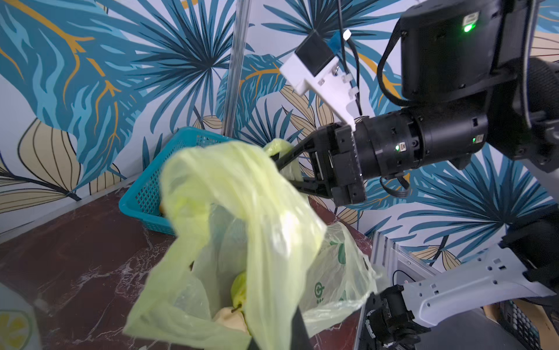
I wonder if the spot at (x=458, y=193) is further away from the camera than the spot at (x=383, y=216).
No
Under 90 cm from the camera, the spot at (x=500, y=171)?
Yes
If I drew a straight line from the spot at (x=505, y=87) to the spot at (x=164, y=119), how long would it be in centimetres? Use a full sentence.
The straight-line distance between the spot at (x=505, y=87) and the spot at (x=164, y=119) is 71.5 cm.
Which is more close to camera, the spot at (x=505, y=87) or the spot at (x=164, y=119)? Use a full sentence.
From the camera's viewpoint, the closer of the spot at (x=505, y=87) and the spot at (x=164, y=119) is the spot at (x=505, y=87).
